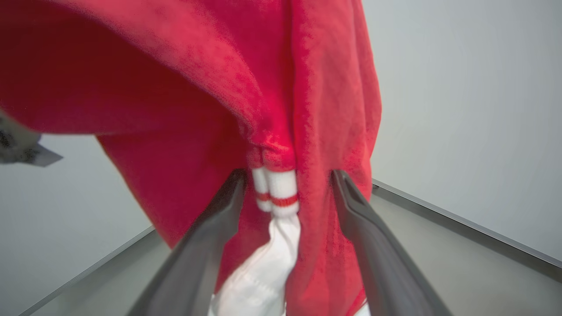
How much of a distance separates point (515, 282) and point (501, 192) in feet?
0.81

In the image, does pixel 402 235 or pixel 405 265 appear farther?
pixel 402 235

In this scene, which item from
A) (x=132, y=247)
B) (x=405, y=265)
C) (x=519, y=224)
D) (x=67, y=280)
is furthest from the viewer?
(x=132, y=247)

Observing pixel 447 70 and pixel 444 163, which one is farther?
pixel 444 163

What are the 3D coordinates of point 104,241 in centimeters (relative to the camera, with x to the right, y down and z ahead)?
(-40.9, 19.7, 48.1)

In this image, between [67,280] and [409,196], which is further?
[409,196]

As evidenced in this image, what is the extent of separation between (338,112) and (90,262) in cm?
64.0

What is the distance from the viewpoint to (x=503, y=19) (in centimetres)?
34.3

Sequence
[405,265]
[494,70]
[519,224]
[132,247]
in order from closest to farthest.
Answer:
[405,265] → [494,70] → [519,224] → [132,247]

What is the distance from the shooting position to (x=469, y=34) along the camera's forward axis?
15.02 inches

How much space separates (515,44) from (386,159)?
1.128 ft

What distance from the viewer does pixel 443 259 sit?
549mm

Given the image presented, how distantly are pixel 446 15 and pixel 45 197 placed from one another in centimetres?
81.3

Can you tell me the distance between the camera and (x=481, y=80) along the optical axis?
402 mm

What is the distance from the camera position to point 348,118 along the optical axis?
107 millimetres

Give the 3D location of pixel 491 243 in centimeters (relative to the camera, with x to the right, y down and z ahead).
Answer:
(59.0, 24.4, 57.8)

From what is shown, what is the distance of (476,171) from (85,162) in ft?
2.72

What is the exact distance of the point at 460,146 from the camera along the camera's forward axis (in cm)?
47.7

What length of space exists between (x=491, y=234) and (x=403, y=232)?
20.2 centimetres

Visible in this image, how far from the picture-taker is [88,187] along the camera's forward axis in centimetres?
41.8

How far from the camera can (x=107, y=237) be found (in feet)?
1.58

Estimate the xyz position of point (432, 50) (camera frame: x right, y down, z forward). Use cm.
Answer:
(30.7, -21.6, 42.9)

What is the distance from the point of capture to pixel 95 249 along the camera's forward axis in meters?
0.47
